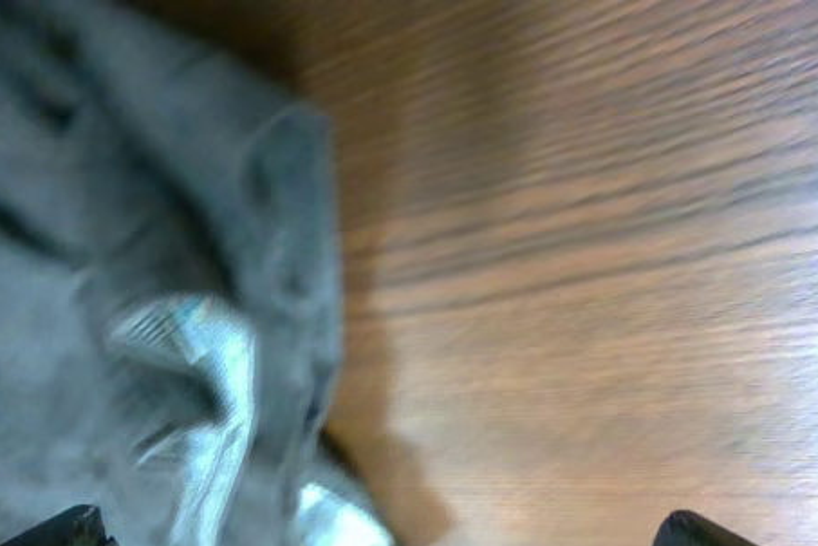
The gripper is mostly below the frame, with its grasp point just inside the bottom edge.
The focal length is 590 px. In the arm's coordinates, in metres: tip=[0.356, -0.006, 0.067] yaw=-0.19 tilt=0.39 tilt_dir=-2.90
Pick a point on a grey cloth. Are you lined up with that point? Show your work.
Grey cloth: pixel (67, 172)
Where the gripper would land: (487, 300)
Error right in the picture ~ -0.120 m
Error up in the picture ~ 0.025 m
Picture right, in the arm's axes = (cos(yaw), sin(yaw)) = (cos(-0.19), sin(-0.19)) = (0.982, -0.189)
Picture up, in the arm's axes = (-sin(yaw), cos(yaw)) = (0.189, 0.982)
Move = error right * picture right + error up * picture up = -0.120 * (0.982, -0.189) + 0.025 * (0.189, 0.982) = (-0.113, 0.047) m
Target = tip + move = (0.356, -0.006) + (-0.113, 0.047) = (0.243, 0.041) m
Distance to move = sqrt((-0.113)**2 + 0.047**2) = 0.122 m
Lined up (within 0.02 m)? 0.122 >= 0.02, so no
